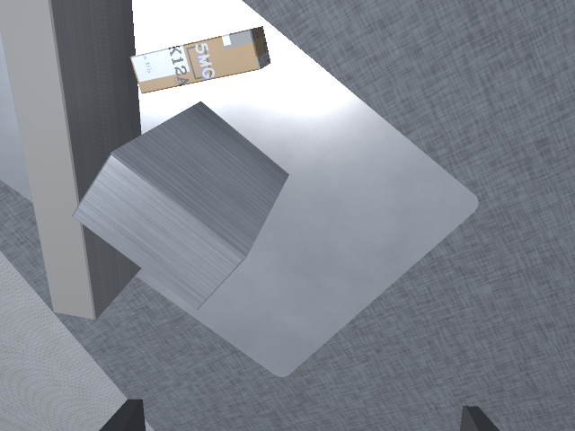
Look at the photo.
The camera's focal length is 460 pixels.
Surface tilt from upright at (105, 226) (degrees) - 90°
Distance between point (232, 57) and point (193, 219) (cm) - 10.1 cm
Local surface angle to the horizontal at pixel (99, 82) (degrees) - 90°
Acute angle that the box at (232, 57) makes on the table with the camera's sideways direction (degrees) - 12°
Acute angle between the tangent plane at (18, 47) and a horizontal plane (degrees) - 0°
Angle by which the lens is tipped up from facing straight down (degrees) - 27°
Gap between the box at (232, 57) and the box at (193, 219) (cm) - 1.4 cm
